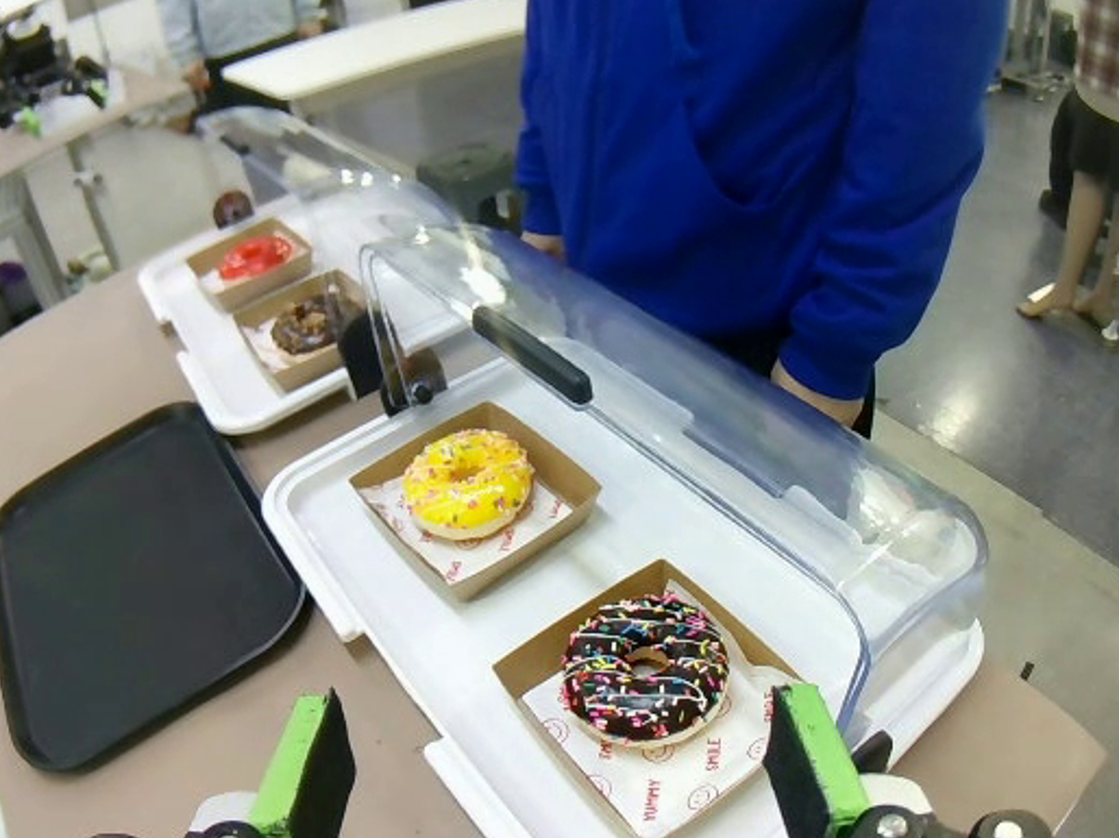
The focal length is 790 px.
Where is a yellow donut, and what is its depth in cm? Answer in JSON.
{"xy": [469, 479], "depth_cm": 55.3}
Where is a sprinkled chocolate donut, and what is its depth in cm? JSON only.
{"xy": [623, 704], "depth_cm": 41.2}
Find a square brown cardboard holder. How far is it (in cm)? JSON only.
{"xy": [567, 479], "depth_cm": 56.1}
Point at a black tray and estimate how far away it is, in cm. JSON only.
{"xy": [140, 582], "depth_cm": 53.9}
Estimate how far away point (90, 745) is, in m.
0.43
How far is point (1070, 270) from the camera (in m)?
2.01
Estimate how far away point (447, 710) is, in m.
0.45
